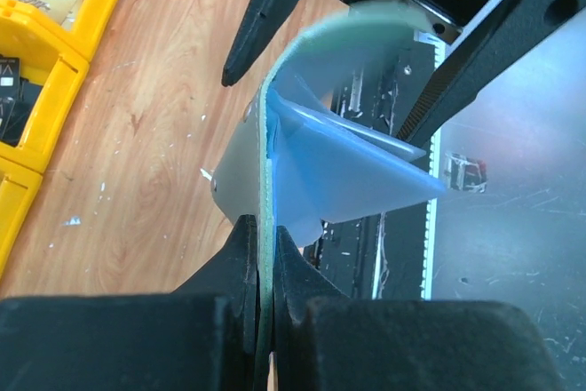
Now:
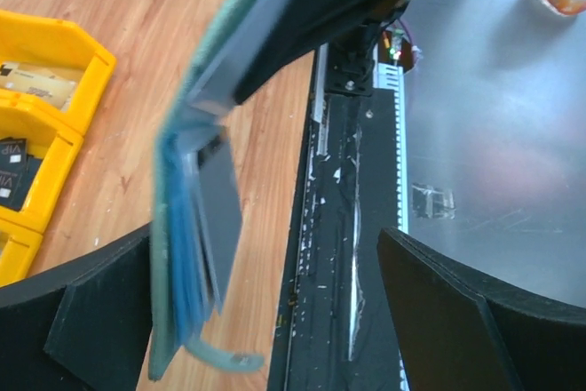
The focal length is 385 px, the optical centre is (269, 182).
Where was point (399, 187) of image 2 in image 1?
[431, 153]
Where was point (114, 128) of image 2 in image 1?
[123, 56]
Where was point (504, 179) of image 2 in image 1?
[537, 155]
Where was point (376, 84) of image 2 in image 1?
[415, 37]
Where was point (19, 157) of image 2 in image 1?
[11, 80]
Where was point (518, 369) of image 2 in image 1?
on the gripper
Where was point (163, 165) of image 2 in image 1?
moved
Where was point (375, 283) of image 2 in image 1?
[400, 254]
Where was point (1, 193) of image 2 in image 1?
out of view
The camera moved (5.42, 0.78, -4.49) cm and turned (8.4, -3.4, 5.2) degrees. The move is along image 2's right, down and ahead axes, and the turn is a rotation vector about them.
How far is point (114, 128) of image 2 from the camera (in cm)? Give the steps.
Same point in image 1: (123, 56)
Lens distortion: small
Without the rotation = (123, 56) rotated by (-8.4, 3.4, -5.2) degrees = (145, 130)
Parallax in x = 145 - 114 = 31 px
Pixels from centre = 145 - 269 = -124 px
Depth = (focal length * move right - pixels from centre * move ahead) / parallax = (385 * 5.42 - (-124) * (-4.49)) / 31 = (2086.7 - 556.76) / 31 = 1529.94 / 31 = 49.4 cm
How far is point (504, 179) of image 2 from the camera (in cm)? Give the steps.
Same point in image 1: (537, 155)
Lens distortion: small
Without the rotation = (537, 155) rotated by (-8.4, 3.4, -5.2) degrees = (570, 185)
Parallax in x = 570 - 504 = 66 px
Pixels from centre = 570 - 269 = 301 px
Depth = (focal length * move right - pixels from centre * move ahead) / parallax = (385 * 5.42 - 301 * (-4.49)) / 66 = (2086.7 - (-1351.49)) / 66 = 3438.19 / 66 = 52.1 cm
